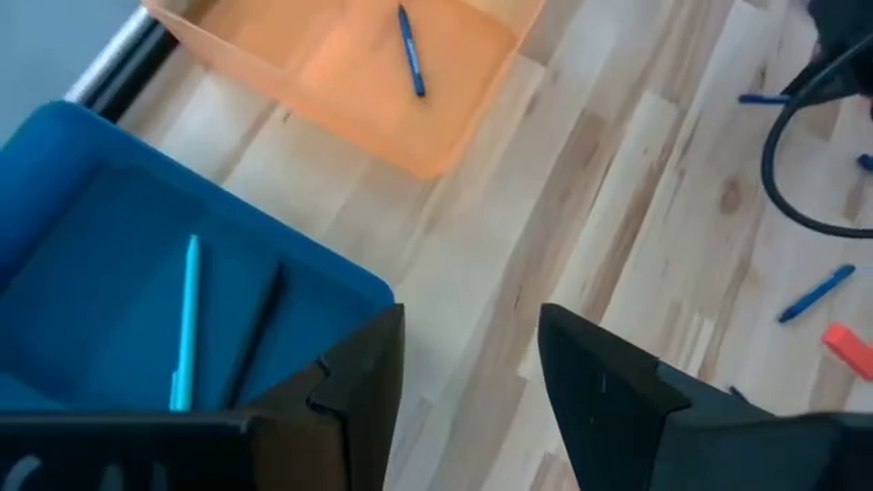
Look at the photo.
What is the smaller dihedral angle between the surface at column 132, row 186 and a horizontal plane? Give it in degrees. 1
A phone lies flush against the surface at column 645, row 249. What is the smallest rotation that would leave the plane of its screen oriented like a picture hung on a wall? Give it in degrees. 90
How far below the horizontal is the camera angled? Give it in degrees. 76
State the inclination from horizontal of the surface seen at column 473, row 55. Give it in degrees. 1
